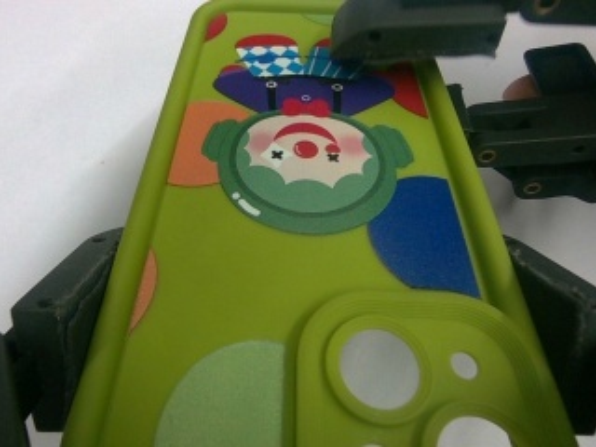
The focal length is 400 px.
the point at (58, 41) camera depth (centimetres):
20
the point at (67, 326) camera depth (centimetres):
6
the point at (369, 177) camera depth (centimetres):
8
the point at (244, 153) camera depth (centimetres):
8
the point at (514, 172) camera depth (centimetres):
13
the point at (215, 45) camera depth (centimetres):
10
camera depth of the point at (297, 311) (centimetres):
7
